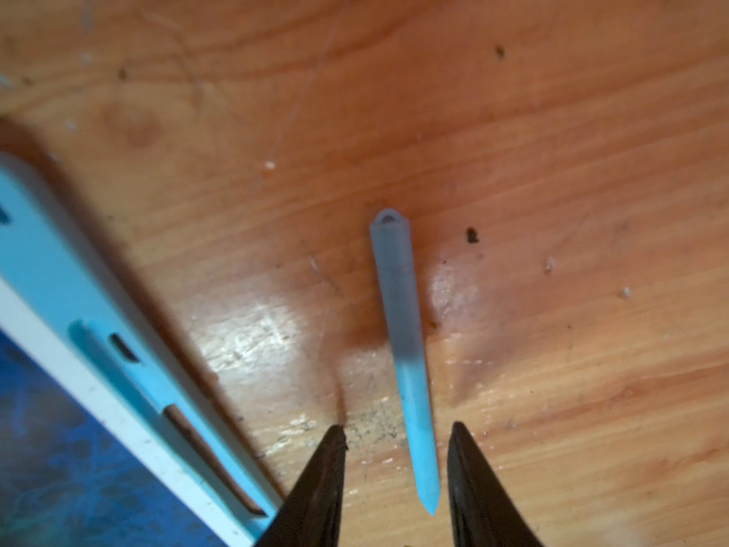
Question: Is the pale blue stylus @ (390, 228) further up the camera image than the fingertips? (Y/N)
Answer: Y

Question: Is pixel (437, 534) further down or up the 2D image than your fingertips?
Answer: down

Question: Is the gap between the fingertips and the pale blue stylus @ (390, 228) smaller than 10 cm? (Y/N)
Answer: Y

